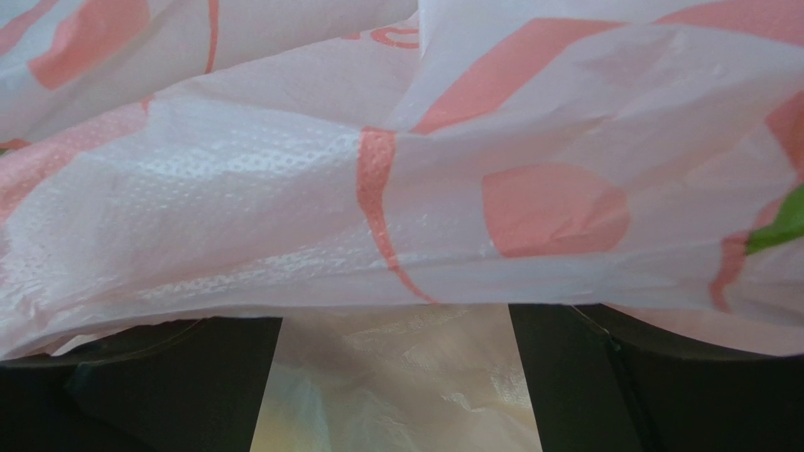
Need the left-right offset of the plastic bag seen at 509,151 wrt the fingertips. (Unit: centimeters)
right by 4.5 cm
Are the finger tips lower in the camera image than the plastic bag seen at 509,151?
yes
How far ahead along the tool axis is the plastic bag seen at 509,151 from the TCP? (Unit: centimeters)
4.4 cm
